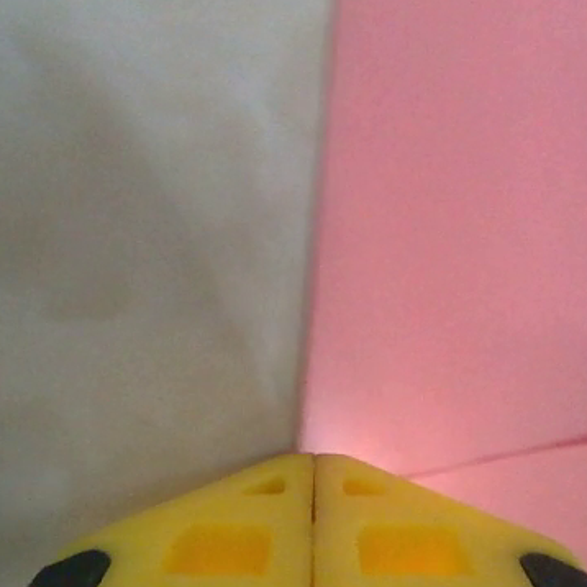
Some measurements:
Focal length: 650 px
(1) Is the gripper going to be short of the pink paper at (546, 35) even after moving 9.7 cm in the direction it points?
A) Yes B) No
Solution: B)
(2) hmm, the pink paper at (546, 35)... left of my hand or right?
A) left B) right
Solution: B)
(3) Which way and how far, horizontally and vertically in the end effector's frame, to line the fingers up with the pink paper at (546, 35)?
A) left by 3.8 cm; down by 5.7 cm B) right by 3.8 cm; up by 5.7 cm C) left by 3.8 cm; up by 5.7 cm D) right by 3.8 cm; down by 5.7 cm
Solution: B)
